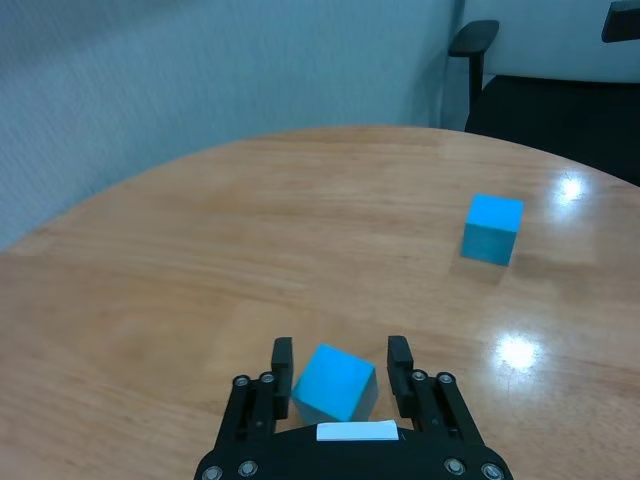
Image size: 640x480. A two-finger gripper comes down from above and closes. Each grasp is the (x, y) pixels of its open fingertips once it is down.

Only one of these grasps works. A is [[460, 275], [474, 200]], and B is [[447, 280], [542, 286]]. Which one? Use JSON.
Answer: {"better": "A", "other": "misses"}

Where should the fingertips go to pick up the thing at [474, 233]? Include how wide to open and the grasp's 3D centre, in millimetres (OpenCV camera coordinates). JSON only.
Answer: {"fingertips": [[449, 229], [533, 247]], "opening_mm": 52, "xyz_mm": [115, -4, 258]}

